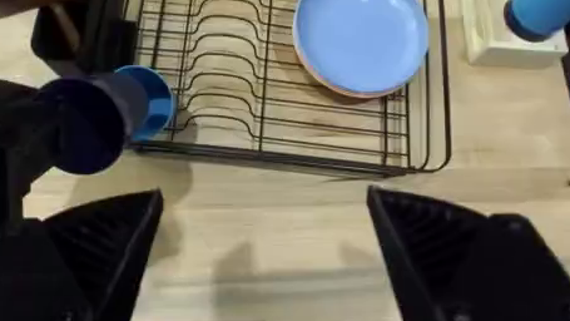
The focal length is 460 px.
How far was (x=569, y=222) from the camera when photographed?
62.3cm

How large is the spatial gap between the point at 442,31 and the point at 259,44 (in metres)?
0.233

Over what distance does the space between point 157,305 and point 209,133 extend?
215mm

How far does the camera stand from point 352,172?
0.594 meters

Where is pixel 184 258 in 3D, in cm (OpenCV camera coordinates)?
(-11.8, 11.6, 53.5)

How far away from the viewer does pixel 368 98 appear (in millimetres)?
625

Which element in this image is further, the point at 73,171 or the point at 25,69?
the point at 25,69

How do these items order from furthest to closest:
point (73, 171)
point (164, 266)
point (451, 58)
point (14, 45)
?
point (451, 58) > point (14, 45) > point (164, 266) > point (73, 171)

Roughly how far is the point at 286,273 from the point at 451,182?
0.249 metres

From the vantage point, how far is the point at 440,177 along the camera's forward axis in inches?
24.11

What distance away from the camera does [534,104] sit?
66.5 centimetres

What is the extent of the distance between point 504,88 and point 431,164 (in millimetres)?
168

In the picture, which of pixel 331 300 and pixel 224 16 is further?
pixel 224 16

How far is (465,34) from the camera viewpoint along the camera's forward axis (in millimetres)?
673

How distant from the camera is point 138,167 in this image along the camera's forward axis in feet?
1.822

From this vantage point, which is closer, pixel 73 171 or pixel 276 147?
pixel 73 171

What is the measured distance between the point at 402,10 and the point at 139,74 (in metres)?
0.355

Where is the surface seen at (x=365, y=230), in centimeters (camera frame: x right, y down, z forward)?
(9.9, 8.7, 57.8)

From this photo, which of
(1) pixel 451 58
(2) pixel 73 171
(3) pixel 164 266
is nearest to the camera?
(2) pixel 73 171

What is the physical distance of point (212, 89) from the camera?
59.6cm

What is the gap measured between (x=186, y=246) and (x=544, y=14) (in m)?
0.524

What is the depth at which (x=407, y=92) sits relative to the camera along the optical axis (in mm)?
636

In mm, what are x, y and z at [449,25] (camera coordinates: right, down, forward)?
(236, -195, 674)
